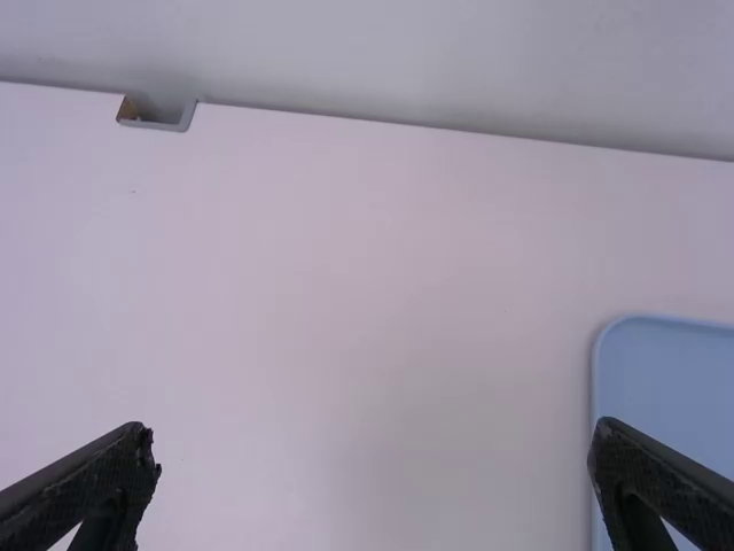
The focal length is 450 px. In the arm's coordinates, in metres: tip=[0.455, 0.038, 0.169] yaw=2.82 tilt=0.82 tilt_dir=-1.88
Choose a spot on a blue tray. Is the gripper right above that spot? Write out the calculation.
Blue tray: pixel (661, 370)
Going straight down, the gripper lands at: (378, 451)
Error right in the image ≈ 0.188 m
Error up in the image ≈ 0.048 m
Image right, in the arm's axes = (cos(yaw), sin(yaw)) = (cos(2.82), sin(2.82)) = (-0.949, 0.316)
Image up, in the arm's axes = (-sin(yaw), cos(yaw)) = (-0.316, -0.949)
Move = error right × image right + error up × image up = 0.188 × (-0.949, 0.316) + 0.048 × (-0.316, -0.949) = (-0.194, 0.014) m
New position = tip + move = (0.455, 0.038) + (-0.194, 0.014) = (0.261, 0.052) m
Distance to move = √((-0.194)² + 0.014²) = 0.195 m
Lined up (within 0.02 m)? 0.195 ≥ 0.02, so no
